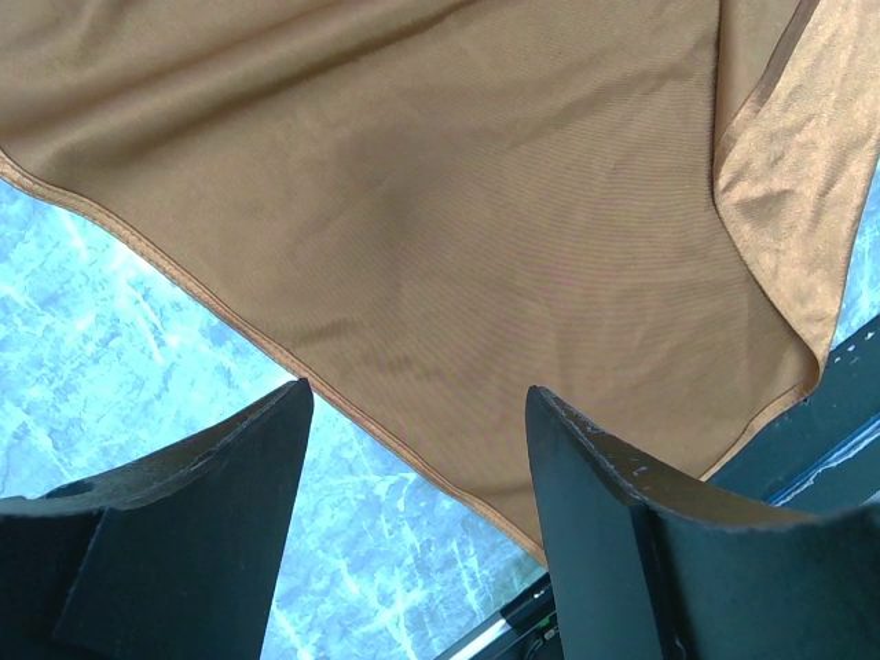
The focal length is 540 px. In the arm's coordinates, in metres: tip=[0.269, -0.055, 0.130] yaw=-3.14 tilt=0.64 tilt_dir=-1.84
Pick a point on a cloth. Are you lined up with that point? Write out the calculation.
Cloth: pixel (450, 205)
Where the gripper would land if lowered straight down: (379, 304)
Gap right in the image: about 0.034 m
Gap up in the image: about 0.047 m
Image right, in the arm's axes = (cos(yaw), sin(yaw)) = (cos(-3.14), sin(-3.14)) = (-1.000, -0.002)
Image up, in the arm's axes = (-sin(yaw), cos(yaw)) = (0.002, -1.000)
Move = gap right * image right + gap up * image up = 0.034 * (-1.000, -0.002) + 0.047 * (0.002, -1.000) = (-0.034, -0.047) m
Target = tip + move = (0.269, -0.055) + (-0.034, -0.047) = (0.235, -0.102) m
Distance to move = sqrt((-0.034)^2 + (-0.047)^2) = 0.058 m
Lined up (within 0.02 m)? 0.058 >= 0.02, so no
